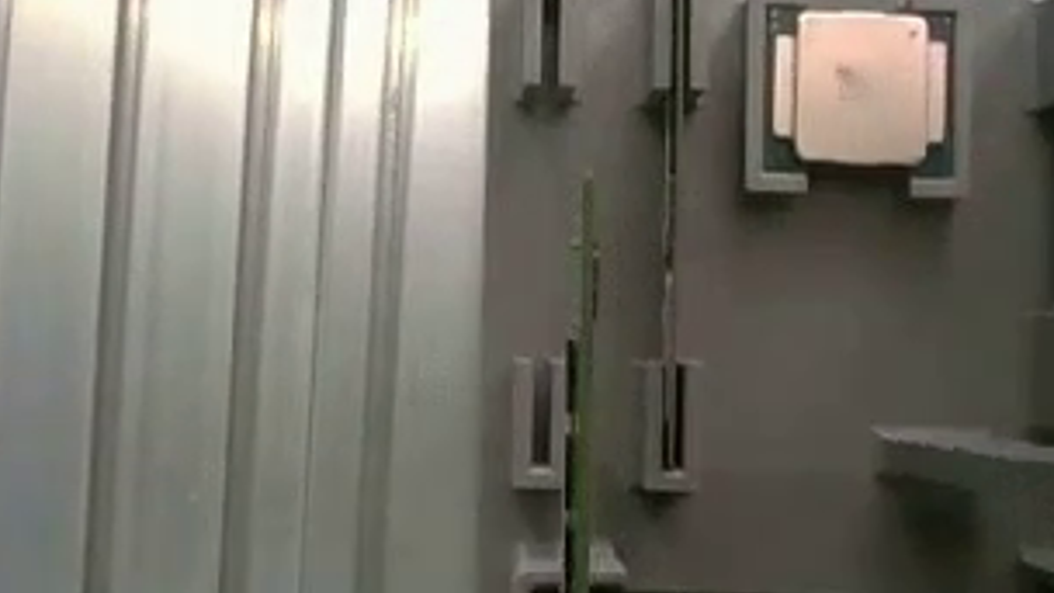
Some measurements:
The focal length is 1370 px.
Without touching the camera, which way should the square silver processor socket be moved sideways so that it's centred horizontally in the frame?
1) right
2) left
2
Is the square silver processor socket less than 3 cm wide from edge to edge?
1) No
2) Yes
1
